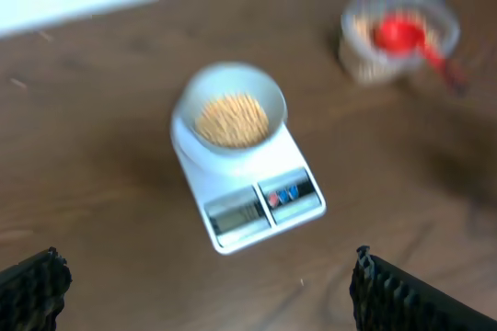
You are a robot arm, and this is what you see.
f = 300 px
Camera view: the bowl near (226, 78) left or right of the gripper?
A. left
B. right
B
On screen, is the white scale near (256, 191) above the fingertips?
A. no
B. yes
B
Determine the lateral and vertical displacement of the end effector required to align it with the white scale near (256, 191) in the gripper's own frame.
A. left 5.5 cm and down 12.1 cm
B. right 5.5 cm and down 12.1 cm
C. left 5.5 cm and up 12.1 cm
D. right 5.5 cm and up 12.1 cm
B
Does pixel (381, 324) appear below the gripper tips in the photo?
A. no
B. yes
B
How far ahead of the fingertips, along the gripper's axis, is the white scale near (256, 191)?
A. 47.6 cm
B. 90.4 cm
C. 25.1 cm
C
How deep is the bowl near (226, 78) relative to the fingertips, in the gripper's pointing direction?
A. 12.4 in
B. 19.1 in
A
